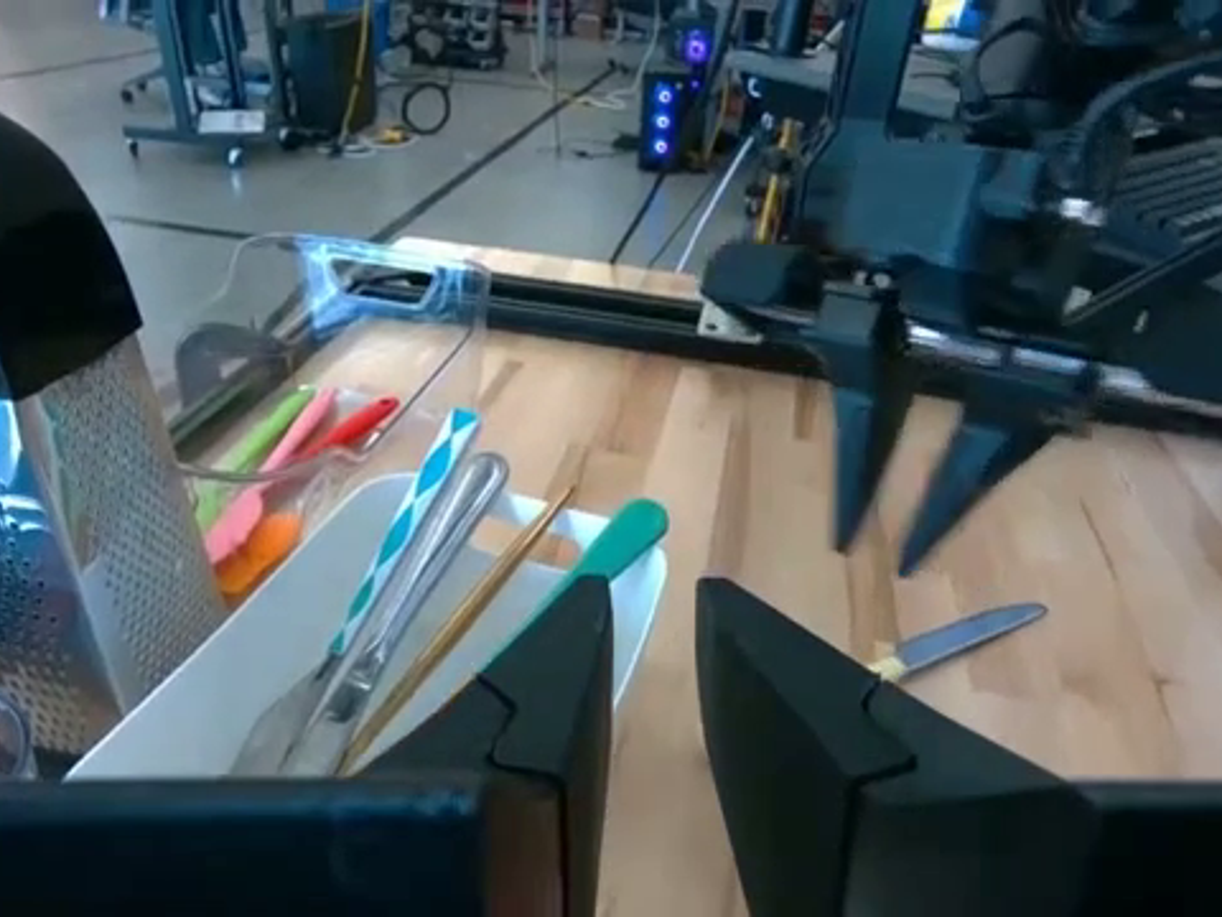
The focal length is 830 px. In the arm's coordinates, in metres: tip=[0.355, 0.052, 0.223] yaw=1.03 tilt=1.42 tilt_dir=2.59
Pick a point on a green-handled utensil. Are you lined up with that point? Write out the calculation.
Green-handled utensil: at (612, 538)
Where the gripper would land, going straight down: below the image
Gap right in the image ~ 0.009 m
Gap up in the image ~ 0.189 m
Image right, in the arm's axes = (cos(yaw), sin(yaw)) = (cos(1.03), sin(1.03)) = (0.515, 0.857)
Image up, in the arm's axes = (-sin(yaw), cos(yaw)) = (-0.857, 0.515)
Move = gap right * image right + gap up * image up = 0.009 * (0.515, 0.857) + 0.189 * (-0.857, 0.515) = (-0.157, 0.105) m
Target = tip + move = (0.355, 0.052) + (-0.157, 0.105) = (0.198, 0.157) m
Length of the move = sqrt((-0.157)**2 + 0.105**2) = 0.189 m
Lined up (within 0.02 m)? 0.189 >= 0.02, so no
